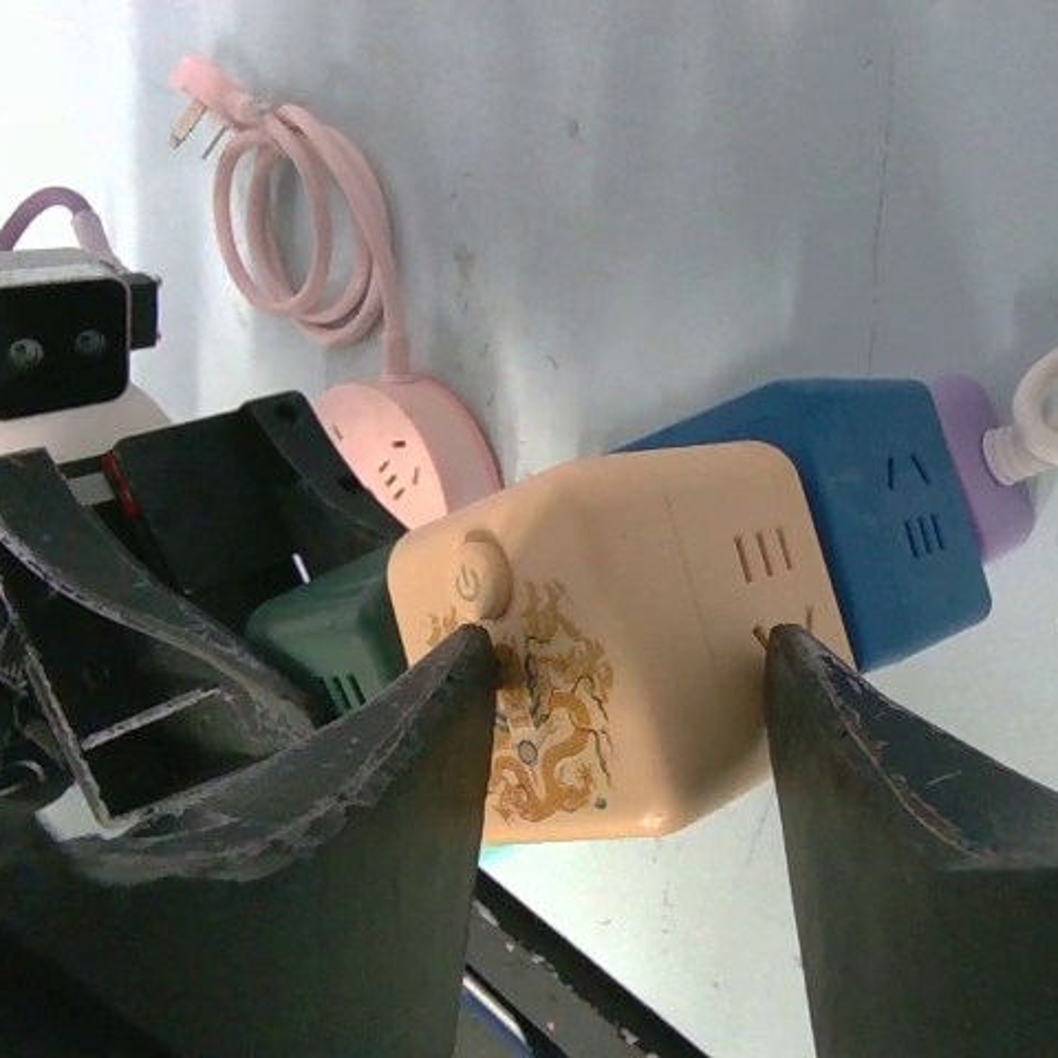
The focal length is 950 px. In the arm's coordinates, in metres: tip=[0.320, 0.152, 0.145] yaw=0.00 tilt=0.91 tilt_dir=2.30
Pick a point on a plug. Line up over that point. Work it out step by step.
Plug: at (629, 567)
Going straight down, the gripper lands at: (629, 644)
Gap right in the image ~ 0.004 m
Gap up in the image ~ 0.014 m
Image right, in the arm's axes = (cos(yaw), sin(yaw)) = (cos(0.00), sin(0.00)) = (1.000, 0.000)
Image up, in the arm's axes = (-sin(yaw), cos(yaw)) = (0.000, 1.000)
Move = gap right * image right + gap up * image up = 0.004 * (1.000, 0.000) + 0.014 * (0.000, 1.000) = (0.004, 0.014) m
Goal = tip + move = (0.320, 0.152) + (0.004, 0.014) = (0.324, 0.166) m
Length of the move = sqrt(0.004**2 + 0.014**2) = 0.015 m
Already lined up (within 0.02 m)? 0.015 < 0.02, so yes
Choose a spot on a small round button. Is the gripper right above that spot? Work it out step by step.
Small round button: at (479, 585)
Going straight down, the gripper lands at: (629, 644)
Gap right in the image ~ -0.020 m
Gap up in the image ~ 0.009 m
Image right, in the arm's axes = (cos(yaw), sin(yaw)) = (cos(0.00), sin(0.00)) = (1.000, 0.000)
Image up, in the arm's axes = (-sin(yaw), cos(yaw)) = (0.000, 1.000)
Move = gap right * image right + gap up * image up = -0.020 * (1.000, 0.000) + 0.009 * (0.000, 1.000) = (-0.020, 0.009) m
Goal = tip + move = (0.320, 0.152) + (-0.020, 0.009) = (0.300, 0.161) m
Length of the move = sqrt((-0.020)**2 + 0.009**2) = 0.022 m
Lined up (within 0.02 m)? 0.022 >= 0.02, so no
